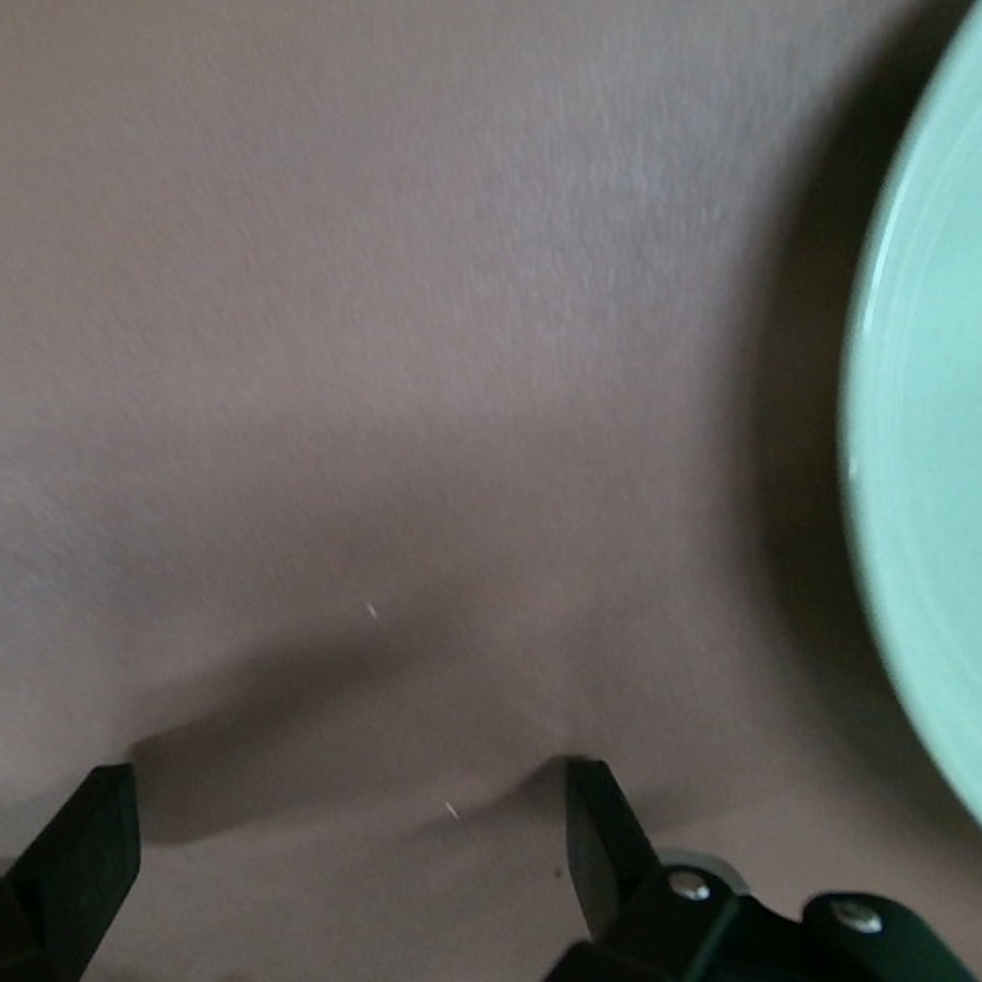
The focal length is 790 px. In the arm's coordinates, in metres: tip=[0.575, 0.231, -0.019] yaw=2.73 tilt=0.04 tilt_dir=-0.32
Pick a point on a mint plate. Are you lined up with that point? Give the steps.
Mint plate: at (972, 512)
Spot straight below the gripper: (351, 782)
Error right in the picture ≈ 0.110 m
Error up in the picture ≈ 0.059 m
Picture right, in the arm's axes = (cos(yaw), sin(yaw)) = (cos(2.73), sin(2.73)) = (-0.916, 0.400)
Picture up, in the arm's axes = (-sin(yaw), cos(yaw)) = (-0.400, -0.916)
Move = error right × picture right + error up × picture up = 0.110 × (-0.916, 0.400) + 0.059 × (-0.400, -0.916) = (-0.124, -0.010) m
Target = tip + move = (0.575, 0.231) + (-0.124, -0.010) = (0.451, 0.221) m
Length of the move = √((-0.124)² + (-0.010)²) = 0.124 m
Lined up (within 0.02 m)? 0.124 ≥ 0.02, so no
